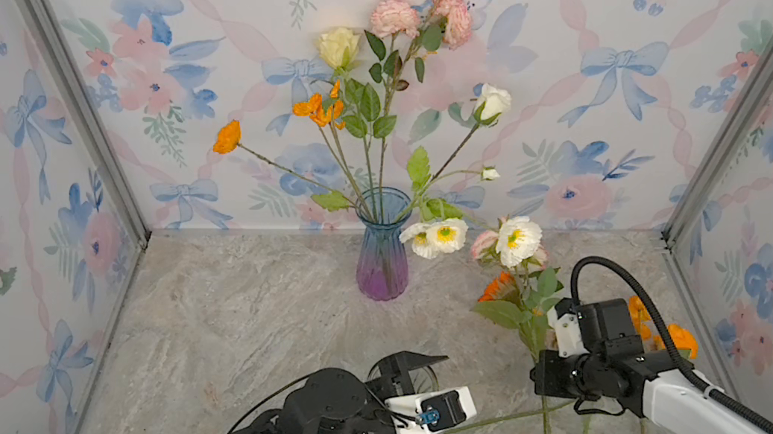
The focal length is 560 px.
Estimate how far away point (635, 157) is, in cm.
112.0
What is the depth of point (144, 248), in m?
1.237
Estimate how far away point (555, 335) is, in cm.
83.0
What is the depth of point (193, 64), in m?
0.970
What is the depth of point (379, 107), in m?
0.944
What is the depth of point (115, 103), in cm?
102.4
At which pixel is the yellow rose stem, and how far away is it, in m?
(339, 48), 0.893 m
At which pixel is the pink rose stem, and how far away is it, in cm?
(399, 39), 90.5 cm
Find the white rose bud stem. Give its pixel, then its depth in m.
(492, 102), 0.836 m
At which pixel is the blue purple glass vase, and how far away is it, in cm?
(383, 258), 104.7 cm
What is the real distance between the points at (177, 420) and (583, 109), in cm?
92.7
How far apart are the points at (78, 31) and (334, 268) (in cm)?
61.2
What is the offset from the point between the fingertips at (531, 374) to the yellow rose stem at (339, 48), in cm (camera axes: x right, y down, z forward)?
-31.3, -52.5, -1.6
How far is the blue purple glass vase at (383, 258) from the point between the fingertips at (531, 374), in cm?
34.0
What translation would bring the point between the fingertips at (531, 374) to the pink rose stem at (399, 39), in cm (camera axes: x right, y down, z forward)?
-21.7, -54.6, -0.4
